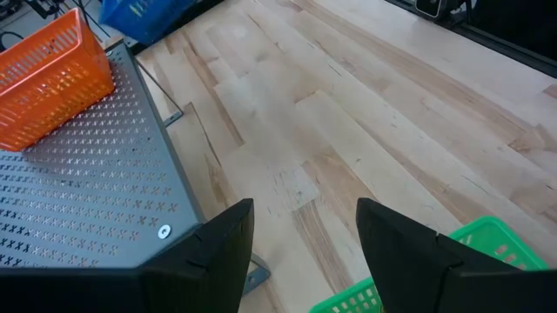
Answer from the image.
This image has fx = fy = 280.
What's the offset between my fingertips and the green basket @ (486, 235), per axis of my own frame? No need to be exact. right: 14 cm / down: 7 cm / forward: 8 cm
